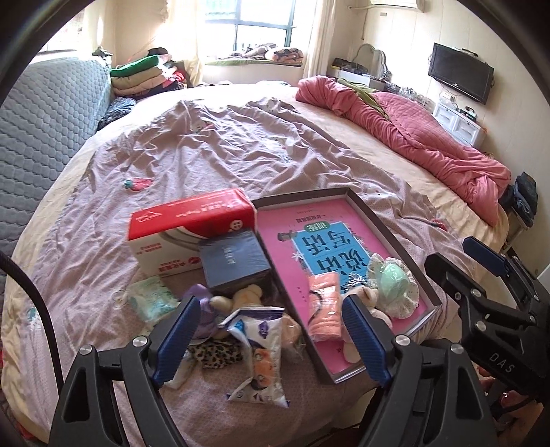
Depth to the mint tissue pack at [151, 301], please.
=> About 22.3 centimetres.
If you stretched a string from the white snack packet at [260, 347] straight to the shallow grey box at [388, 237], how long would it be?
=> Approximately 29.9 centimetres.
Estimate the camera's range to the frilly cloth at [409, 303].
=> Around 26.5 centimetres.
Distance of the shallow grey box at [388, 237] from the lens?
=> Depth: 34.9 centimetres.
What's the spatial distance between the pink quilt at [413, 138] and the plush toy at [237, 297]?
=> Roughly 91.7 centimetres in a straight line.
